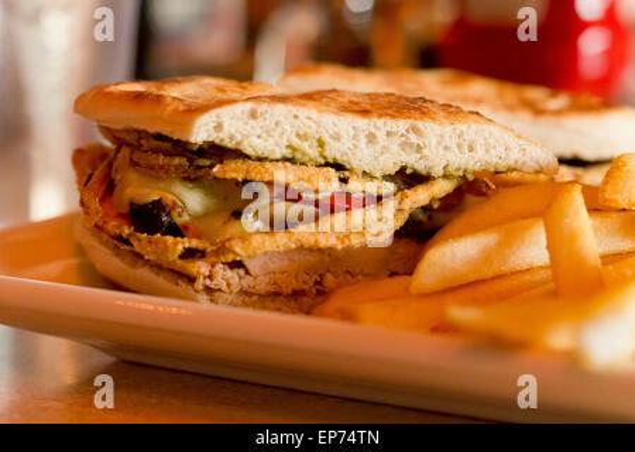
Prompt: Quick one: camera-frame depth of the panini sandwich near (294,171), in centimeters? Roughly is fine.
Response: 33 cm

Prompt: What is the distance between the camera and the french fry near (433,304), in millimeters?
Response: 302 mm

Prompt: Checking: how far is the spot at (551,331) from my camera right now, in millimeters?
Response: 249 mm

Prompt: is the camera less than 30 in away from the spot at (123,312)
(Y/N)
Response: Y

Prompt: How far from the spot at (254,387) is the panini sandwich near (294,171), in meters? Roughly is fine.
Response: 0.06 m

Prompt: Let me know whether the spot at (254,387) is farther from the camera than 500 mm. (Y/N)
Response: N

